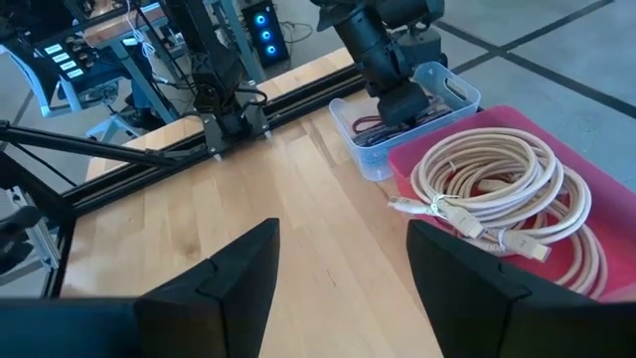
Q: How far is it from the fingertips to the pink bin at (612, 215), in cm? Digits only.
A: 38.7
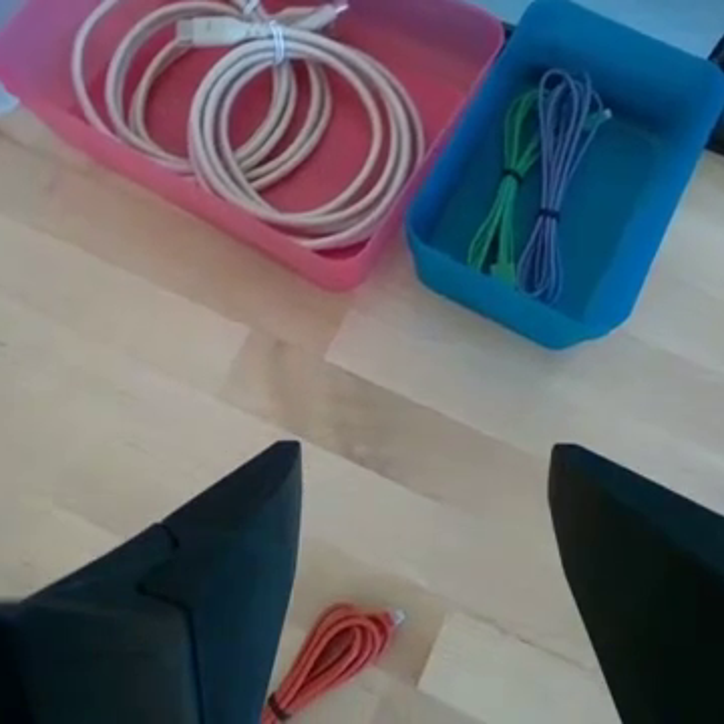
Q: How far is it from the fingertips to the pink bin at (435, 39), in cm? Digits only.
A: 39.8
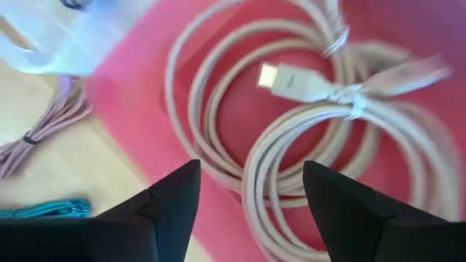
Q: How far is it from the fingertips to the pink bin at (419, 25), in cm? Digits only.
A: 13.8
